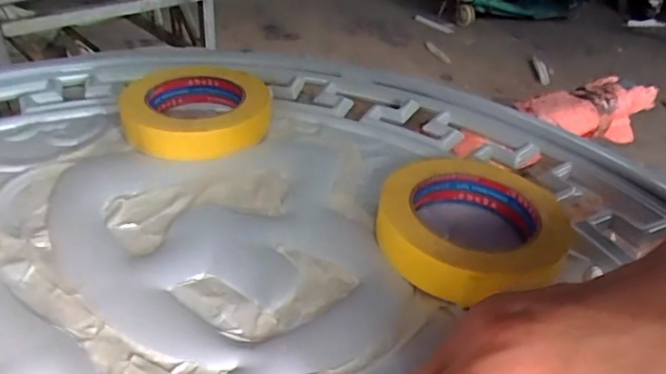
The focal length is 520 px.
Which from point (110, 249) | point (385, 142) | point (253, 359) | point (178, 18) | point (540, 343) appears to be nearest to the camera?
point (540, 343)

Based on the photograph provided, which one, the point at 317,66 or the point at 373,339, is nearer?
the point at 373,339

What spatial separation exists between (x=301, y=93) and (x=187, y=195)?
0.680 ft

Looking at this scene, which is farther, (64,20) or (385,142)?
(64,20)

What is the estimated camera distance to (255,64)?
20.97 inches

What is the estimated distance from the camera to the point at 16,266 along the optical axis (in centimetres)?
29.8

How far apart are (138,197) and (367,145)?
7.14 inches

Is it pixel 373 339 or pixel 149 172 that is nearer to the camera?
pixel 373 339

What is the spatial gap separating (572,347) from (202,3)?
6.651 ft

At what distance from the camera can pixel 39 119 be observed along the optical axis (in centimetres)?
43.9

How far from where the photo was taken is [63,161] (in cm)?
39.1

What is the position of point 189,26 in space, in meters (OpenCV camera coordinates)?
(-0.584, -0.650, 2.130)

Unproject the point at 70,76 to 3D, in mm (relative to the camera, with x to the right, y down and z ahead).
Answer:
(-254, -107, 508)

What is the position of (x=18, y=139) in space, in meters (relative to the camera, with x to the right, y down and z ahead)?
(-0.247, -0.037, 0.413)

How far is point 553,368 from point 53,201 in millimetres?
319

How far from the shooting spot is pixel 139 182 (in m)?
0.372

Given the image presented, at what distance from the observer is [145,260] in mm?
305

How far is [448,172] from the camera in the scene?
357mm

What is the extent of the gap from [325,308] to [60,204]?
194mm

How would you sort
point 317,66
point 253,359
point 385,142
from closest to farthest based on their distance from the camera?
point 253,359 < point 385,142 < point 317,66

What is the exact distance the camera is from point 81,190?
36.2 centimetres

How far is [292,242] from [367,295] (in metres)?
0.059

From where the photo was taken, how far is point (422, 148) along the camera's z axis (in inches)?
17.05
